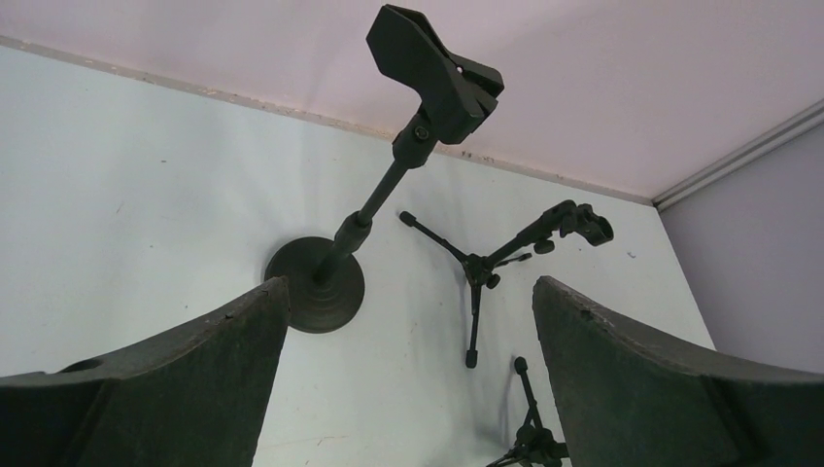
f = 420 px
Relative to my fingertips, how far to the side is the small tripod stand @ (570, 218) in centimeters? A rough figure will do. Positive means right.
16

